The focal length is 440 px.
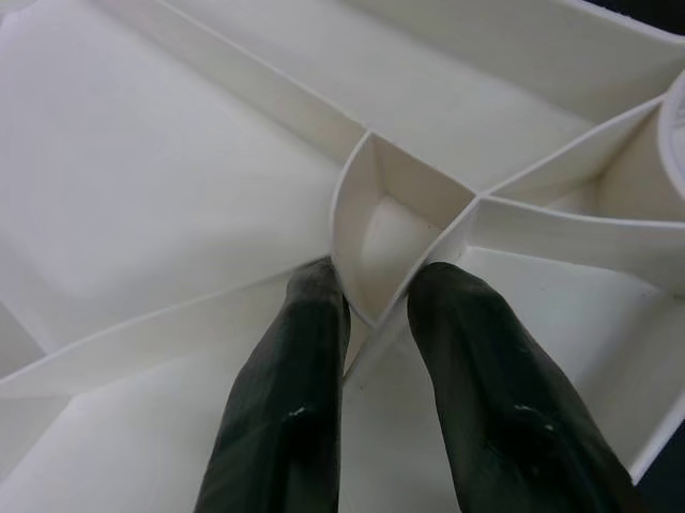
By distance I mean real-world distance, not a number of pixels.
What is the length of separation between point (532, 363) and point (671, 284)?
0.06 meters

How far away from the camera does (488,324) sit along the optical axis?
68 millimetres

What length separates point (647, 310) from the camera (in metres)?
0.10

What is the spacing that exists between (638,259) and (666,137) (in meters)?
0.03

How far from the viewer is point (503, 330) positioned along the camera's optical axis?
0.07 meters

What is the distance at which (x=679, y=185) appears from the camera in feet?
0.29

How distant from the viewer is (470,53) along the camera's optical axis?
0.14 meters

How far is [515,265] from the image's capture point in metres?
0.11

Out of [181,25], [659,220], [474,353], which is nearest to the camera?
[474,353]

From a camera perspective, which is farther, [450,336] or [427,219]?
[427,219]

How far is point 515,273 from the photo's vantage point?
11.1cm

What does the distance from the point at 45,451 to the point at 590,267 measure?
0.16 meters

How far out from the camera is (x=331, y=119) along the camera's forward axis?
5.22 inches

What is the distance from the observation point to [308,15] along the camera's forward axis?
168 mm

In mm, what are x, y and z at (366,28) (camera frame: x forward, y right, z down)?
(160, 8, -86)

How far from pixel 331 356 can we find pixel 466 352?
21 millimetres

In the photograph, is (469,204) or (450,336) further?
(469,204)

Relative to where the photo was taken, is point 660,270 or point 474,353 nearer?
point 474,353

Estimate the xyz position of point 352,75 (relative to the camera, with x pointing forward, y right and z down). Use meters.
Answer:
(0.151, 0.002, -0.064)

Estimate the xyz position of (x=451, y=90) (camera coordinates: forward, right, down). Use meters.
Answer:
(0.142, 0.035, -0.055)

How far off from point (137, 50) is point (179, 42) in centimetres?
2.7

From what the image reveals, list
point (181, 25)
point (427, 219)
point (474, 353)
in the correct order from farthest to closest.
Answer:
1. point (181, 25)
2. point (427, 219)
3. point (474, 353)
